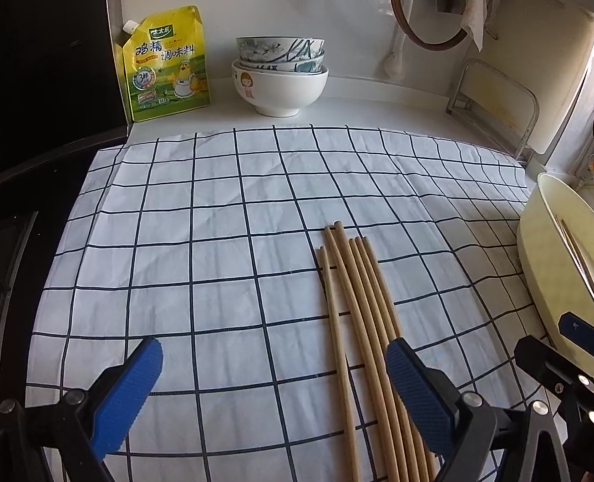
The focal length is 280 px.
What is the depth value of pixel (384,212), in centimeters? 26.5 centimeters
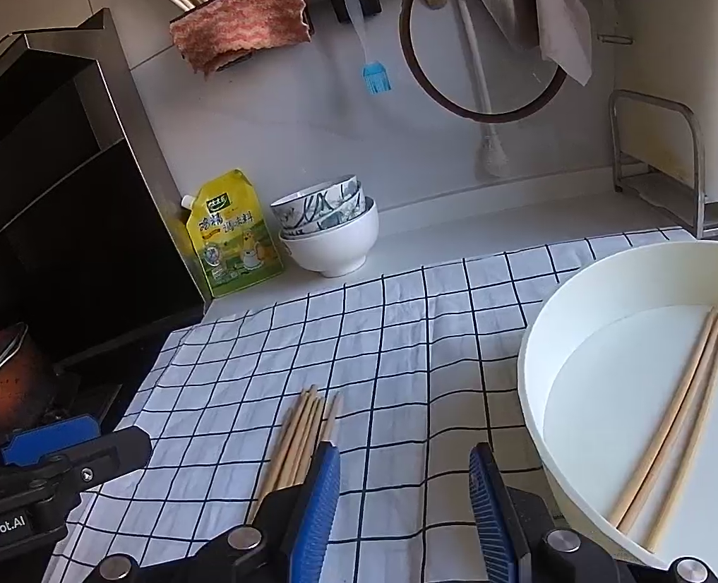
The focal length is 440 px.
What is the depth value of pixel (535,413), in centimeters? 21.4 centimeters
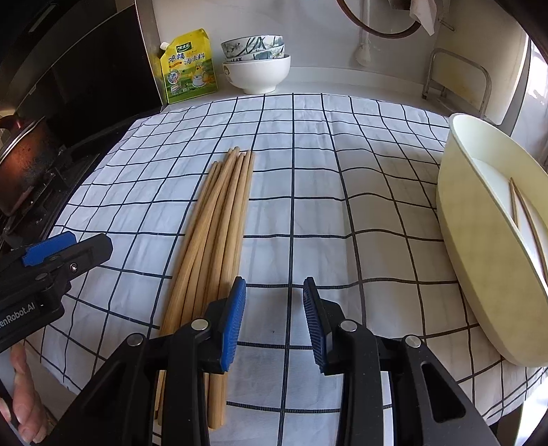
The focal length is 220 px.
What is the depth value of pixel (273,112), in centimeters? 30.2 centimeters
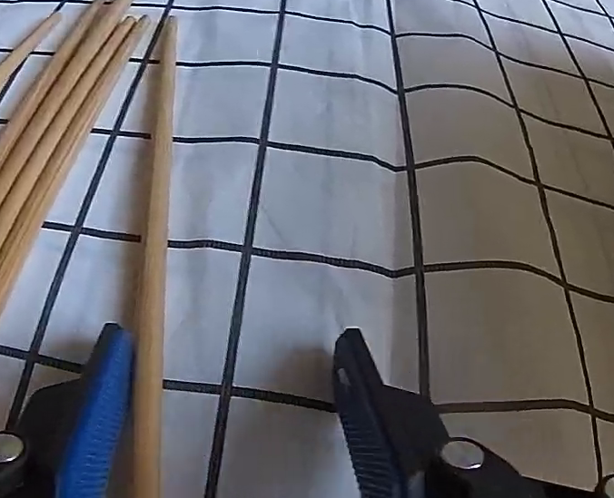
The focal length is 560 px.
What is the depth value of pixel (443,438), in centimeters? 8.6 centimeters
